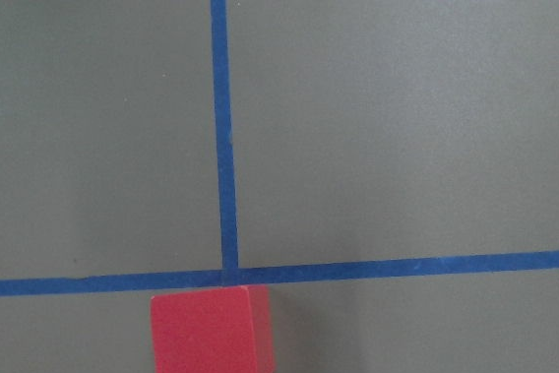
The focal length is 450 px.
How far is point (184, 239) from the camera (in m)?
0.276
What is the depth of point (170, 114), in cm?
28.5
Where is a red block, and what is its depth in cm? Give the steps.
Pixel: (212, 339)
Edge pixels: (154, 347), (270, 337)
Span in the image = sqrt((270 - 154)^2 + (347 - 337)^2) = 116 px
Real span: about 6.1 cm
Depth = focal length * real span / span in the image = 450 * 6.1 / 116 = 23.7 cm
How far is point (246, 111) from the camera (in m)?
0.281
